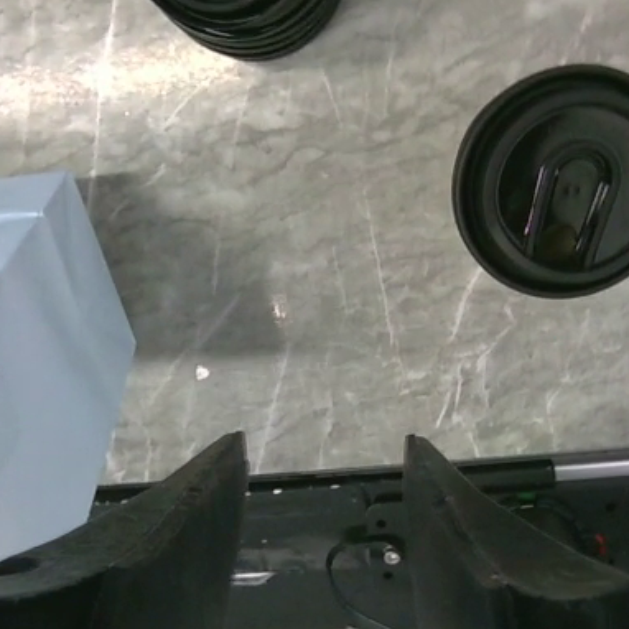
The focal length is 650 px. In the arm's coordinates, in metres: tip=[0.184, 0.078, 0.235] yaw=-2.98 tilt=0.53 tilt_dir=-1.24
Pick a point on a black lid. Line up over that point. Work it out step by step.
Black lid: at (572, 162)
Where the gripper would land: (380, 265)
Gap right in the image ≈ 0.076 m
Gap up in the image ≈ 0.058 m
Image right, in the arm's axes = (cos(yaw), sin(yaw)) = (cos(-2.98), sin(-2.98)) = (-0.987, -0.161)
Image up, in the arm's axes = (-sin(yaw), cos(yaw)) = (0.161, -0.987)
Move = gap right × image right + gap up × image up = 0.076 × (-0.987, -0.161) + 0.058 × (0.161, -0.987) = (-0.066, -0.069) m
Goal = tip + move = (0.184, 0.078) + (-0.066, -0.069) = (0.118, 0.009) m
Length of the move = √((-0.066)² + (-0.069)²) = 0.095 m
Already lined up (within 0.02 m)? 0.095 ≥ 0.02, so no
